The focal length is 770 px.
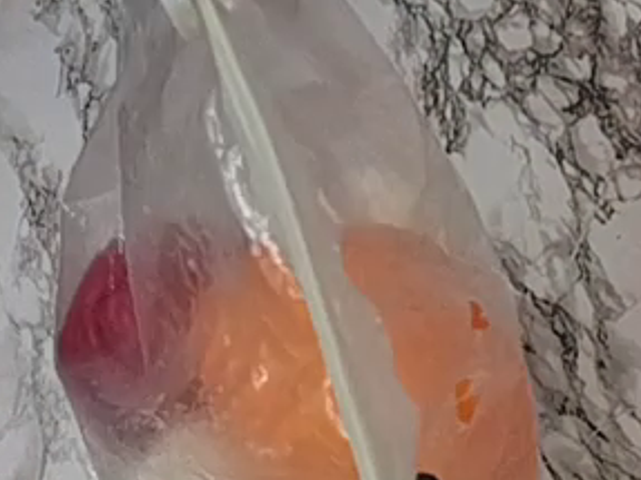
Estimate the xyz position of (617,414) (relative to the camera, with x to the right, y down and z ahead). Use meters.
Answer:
(0.135, 0.083, 0.333)

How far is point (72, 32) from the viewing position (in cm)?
51.2

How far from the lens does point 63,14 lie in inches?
20.60

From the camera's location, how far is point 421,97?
43.6cm

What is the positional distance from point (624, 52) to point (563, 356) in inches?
7.73

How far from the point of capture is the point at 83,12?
0.522 meters

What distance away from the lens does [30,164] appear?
46.0 centimetres

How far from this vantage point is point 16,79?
0.500m

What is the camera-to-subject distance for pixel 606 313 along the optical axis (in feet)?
1.170

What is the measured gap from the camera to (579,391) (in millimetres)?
342

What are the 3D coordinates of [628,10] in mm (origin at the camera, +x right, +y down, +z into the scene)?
(195, -142, 443)

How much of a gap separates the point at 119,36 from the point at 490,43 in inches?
9.82

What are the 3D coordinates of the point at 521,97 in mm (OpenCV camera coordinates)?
(115, -80, 425)

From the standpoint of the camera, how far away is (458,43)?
452 millimetres
